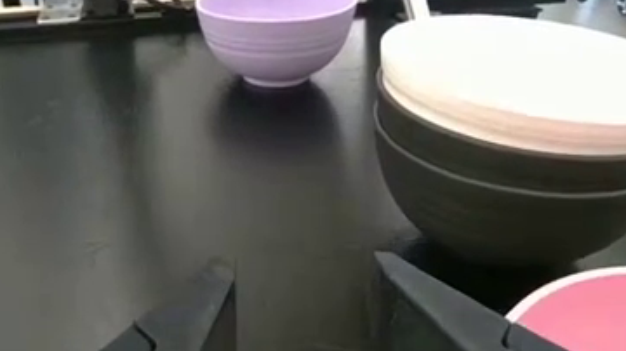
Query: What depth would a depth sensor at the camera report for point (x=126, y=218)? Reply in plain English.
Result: The camera sees point (x=126, y=218) at a depth of 34.9 cm.
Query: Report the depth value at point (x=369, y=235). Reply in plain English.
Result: From the lens, point (x=369, y=235) is about 34.5 cm away.
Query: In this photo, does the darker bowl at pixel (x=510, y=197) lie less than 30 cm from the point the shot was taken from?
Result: Yes.
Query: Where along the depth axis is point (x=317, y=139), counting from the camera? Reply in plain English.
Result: In camera coordinates, point (x=317, y=139) has a depth of 45.2 cm.
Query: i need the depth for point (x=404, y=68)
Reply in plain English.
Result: By my estimate, point (x=404, y=68) is 27.3 cm from the camera.
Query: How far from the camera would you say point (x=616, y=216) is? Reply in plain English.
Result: The depth of point (x=616, y=216) is 25.9 cm.
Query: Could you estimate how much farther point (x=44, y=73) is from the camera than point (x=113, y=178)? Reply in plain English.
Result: The range offset of point (x=44, y=73) beyond point (x=113, y=178) is 16.4 cm.
